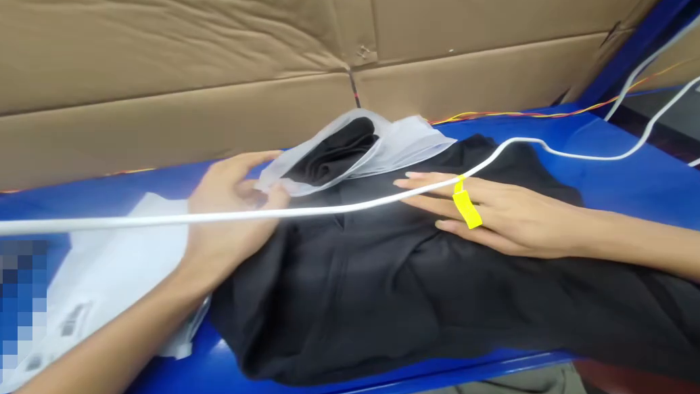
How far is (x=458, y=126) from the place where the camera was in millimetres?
356

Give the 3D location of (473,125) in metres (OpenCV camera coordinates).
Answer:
(0.223, -0.173, 0.353)

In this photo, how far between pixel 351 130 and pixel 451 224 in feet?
0.623

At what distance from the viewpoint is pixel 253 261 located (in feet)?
0.680

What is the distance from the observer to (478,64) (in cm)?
27.2

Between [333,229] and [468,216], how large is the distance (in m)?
0.128

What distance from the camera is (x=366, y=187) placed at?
0.258 metres

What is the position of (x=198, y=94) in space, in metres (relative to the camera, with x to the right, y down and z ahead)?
(-0.200, -0.185, 0.329)

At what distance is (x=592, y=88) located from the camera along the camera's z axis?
0.951 feet

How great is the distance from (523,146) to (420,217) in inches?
7.12

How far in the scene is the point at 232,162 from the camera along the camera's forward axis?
22.2 cm

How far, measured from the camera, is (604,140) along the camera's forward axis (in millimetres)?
328

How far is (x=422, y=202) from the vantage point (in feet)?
0.578

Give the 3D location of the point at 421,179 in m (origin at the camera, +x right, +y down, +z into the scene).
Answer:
(0.069, -0.022, 0.198)

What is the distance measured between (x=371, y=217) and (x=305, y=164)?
4.16 inches

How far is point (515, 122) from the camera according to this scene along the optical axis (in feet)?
1.096
